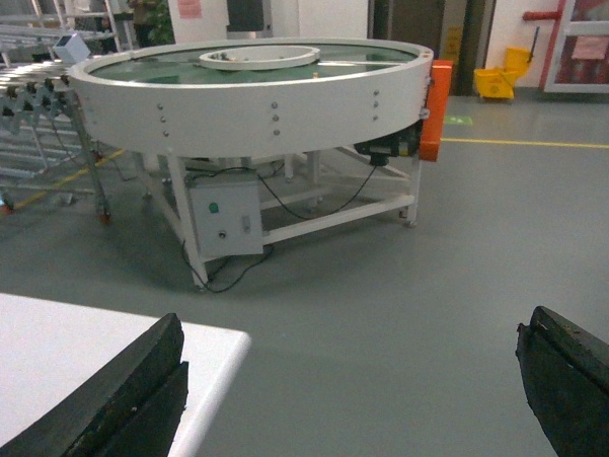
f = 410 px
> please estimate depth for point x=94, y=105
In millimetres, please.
1510 millimetres
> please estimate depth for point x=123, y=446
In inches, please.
3.1 inches
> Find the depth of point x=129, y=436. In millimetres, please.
80 millimetres
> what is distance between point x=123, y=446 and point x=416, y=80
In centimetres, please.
174.4 centimetres
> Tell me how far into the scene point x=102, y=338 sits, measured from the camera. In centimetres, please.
46.2 centimetres
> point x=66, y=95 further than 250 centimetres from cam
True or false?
false
